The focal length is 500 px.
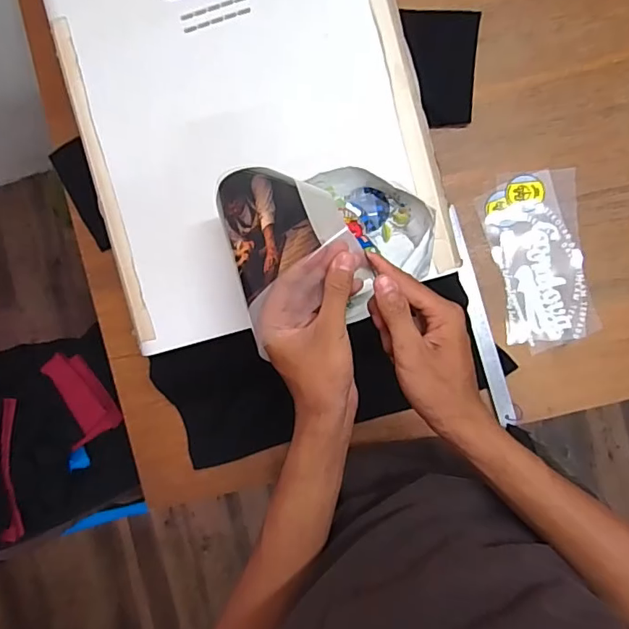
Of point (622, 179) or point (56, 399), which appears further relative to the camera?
point (56, 399)

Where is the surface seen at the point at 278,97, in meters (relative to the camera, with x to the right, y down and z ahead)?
(-0.045, -0.257, 0.607)

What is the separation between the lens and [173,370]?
709mm

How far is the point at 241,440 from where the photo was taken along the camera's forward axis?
751mm

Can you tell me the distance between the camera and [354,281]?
404mm

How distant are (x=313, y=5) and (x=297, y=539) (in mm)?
579

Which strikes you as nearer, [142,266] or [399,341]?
[399,341]

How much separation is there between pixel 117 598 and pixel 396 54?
67.73 inches

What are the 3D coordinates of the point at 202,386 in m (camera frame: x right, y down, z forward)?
(-0.165, 0.107, 0.718)

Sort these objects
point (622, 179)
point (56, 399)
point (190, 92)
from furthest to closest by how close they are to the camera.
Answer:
point (56, 399) → point (622, 179) → point (190, 92)

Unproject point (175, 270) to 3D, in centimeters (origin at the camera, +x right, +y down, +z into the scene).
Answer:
(-17.2, -5.3, 61.2)

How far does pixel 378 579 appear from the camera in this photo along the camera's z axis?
313 millimetres

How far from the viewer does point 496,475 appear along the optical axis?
1.207 feet

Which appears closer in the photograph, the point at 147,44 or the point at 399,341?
the point at 399,341

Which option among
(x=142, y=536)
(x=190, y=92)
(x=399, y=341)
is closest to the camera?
(x=399, y=341)

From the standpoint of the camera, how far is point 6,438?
2.742 feet

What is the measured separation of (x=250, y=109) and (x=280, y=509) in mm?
458

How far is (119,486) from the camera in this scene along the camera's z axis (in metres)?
1.014

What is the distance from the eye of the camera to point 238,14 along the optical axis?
607 mm

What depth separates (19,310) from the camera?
1.651 metres

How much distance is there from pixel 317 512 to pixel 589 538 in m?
0.193

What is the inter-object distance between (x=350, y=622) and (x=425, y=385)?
0.165 metres

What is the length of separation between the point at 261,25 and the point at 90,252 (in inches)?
16.44
